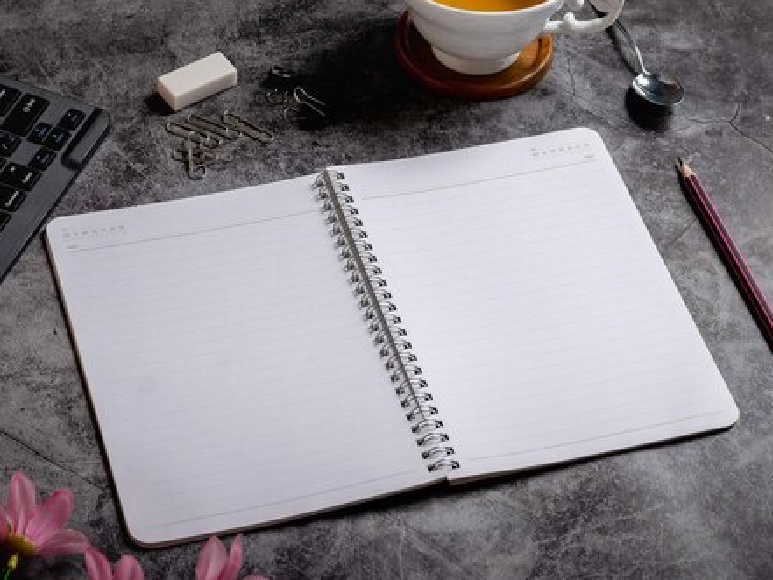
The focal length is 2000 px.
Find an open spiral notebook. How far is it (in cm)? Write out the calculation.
Position in the image: (374, 335)
Opposite edges: (85, 367), (679, 298)
Span in the image = √((679 − 85)² + (367 − 298)²) = 598 px
Actual span ≈ 28.6 cm
Depth = focal length × actual span ÷ span in the image = 2000 × 28.6 ÷ 598 = 95.7 cm
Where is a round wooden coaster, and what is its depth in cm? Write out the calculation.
Position in the image: (463, 83)
Opposite edges: (398, 58), (546, 74)
Span in the image = √((546 − 398)² + (74 − 58)²) = 149 px
Actual span ≈ 7.8 cm
Depth = focal length × actual span ÷ span in the image = 2000 × 7.8 ÷ 149 = 104.7 cm
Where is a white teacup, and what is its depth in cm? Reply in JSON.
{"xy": [495, 27], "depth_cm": 100.5}
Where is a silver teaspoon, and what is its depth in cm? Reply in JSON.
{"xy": [645, 77], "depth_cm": 106.7}
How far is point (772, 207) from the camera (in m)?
1.03
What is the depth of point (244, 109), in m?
1.04
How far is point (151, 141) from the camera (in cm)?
102.6
